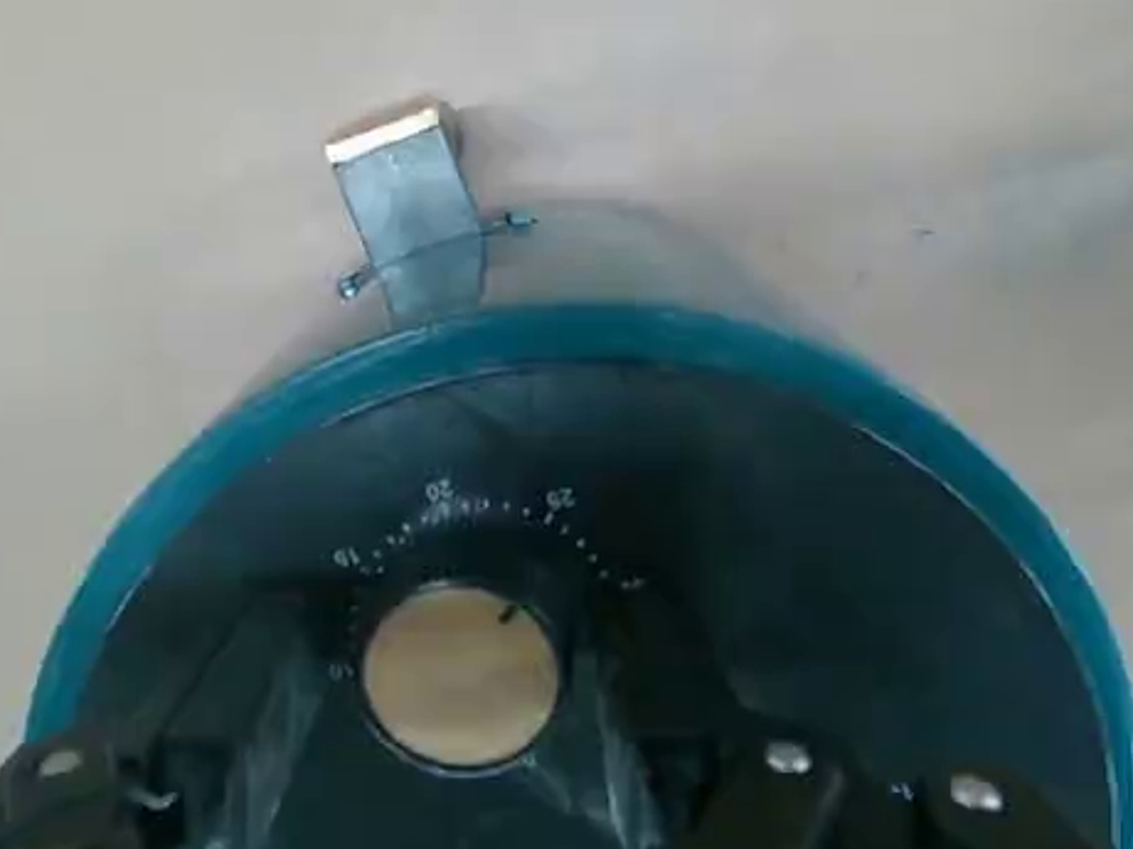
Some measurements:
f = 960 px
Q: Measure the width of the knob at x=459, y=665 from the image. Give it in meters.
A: approximately 0.030 meters
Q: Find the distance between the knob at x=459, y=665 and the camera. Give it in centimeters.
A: approximately 14.4 centimeters
